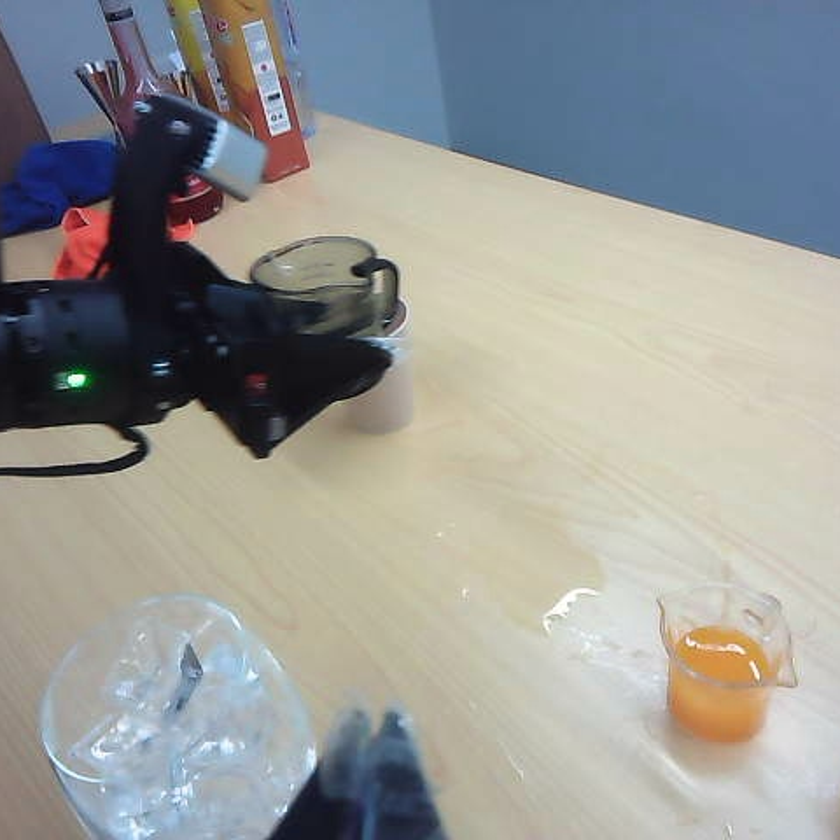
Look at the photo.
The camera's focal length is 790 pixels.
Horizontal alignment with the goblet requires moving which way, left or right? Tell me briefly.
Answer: Looks like left.
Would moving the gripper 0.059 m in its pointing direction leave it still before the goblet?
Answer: Yes
